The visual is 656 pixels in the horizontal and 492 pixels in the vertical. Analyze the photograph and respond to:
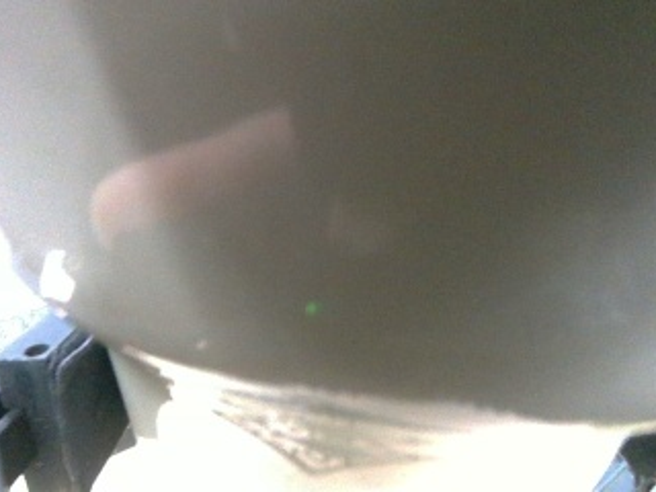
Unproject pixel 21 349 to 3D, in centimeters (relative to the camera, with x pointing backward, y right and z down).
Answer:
(-6.9, -4.9, 1.6)

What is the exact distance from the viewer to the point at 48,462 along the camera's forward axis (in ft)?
0.23

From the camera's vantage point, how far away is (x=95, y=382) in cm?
7.4

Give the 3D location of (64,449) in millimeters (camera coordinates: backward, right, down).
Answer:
(-69, -42, 32)

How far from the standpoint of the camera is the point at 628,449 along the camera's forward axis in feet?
0.25

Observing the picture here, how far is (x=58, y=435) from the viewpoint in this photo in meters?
0.07

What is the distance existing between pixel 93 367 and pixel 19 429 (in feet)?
0.04

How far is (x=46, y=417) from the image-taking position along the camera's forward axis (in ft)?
0.22

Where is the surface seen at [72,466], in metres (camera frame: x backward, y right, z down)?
(-0.070, -0.041, 0.036)

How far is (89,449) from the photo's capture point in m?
0.07

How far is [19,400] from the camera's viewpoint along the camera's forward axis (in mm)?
67

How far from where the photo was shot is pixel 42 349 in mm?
70

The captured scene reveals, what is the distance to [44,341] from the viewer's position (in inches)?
2.76
